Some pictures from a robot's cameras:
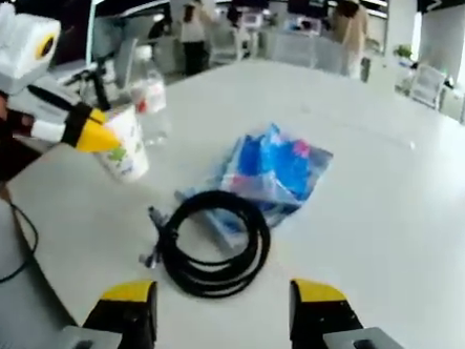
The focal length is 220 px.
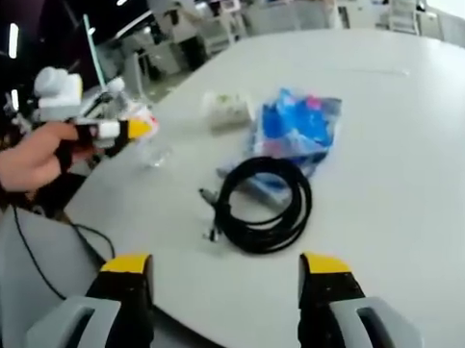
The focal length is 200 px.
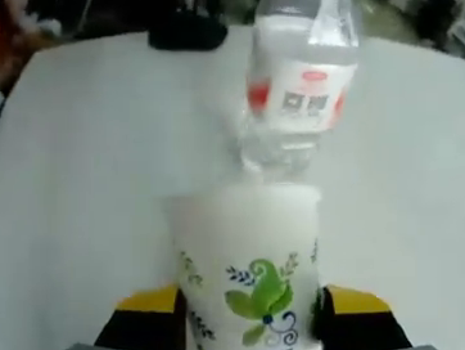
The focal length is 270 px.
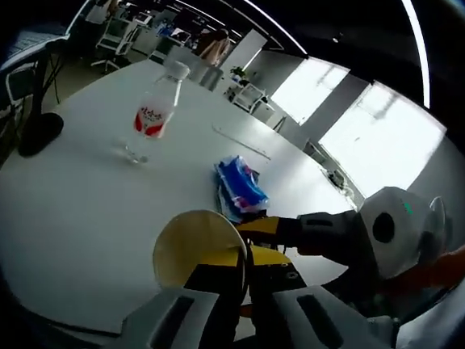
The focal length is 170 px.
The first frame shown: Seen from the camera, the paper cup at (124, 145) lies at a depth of 22 centimeters.
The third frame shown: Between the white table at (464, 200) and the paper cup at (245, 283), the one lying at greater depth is the white table.
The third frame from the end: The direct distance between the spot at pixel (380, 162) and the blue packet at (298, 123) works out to 13 centimeters.
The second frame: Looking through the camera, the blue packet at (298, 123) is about 28 centimeters away.
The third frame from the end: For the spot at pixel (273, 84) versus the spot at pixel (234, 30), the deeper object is the spot at pixel (234, 30).
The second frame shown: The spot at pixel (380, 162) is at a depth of 22 centimeters.
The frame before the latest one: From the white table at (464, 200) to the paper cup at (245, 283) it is 27 centimeters.
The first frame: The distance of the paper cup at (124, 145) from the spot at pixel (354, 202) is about 30 centimeters.
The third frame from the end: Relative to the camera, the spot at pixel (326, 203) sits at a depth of 21 centimeters.
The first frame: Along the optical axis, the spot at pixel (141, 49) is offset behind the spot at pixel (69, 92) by 11 centimeters.
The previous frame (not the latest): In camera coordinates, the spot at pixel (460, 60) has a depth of 42 centimeters.
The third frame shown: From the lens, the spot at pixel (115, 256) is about 16 centimeters away.
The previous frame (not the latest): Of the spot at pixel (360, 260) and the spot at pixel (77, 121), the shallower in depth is the spot at pixel (360, 260).
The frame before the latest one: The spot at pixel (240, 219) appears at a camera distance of 9 centimeters.
